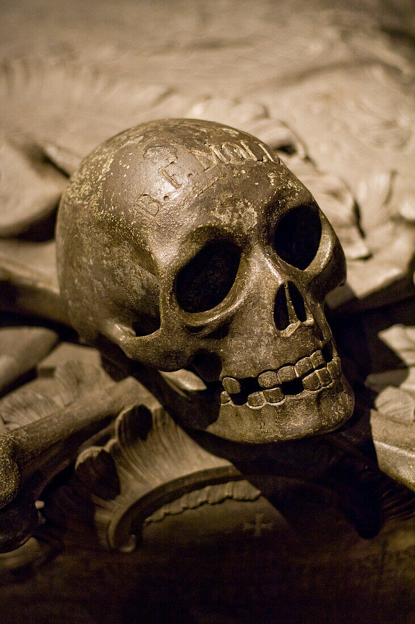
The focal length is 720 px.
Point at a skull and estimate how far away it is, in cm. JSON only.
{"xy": [209, 276], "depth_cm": 42.2}
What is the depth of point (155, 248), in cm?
40.5
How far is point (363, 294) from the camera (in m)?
0.52
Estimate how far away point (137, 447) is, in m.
0.49
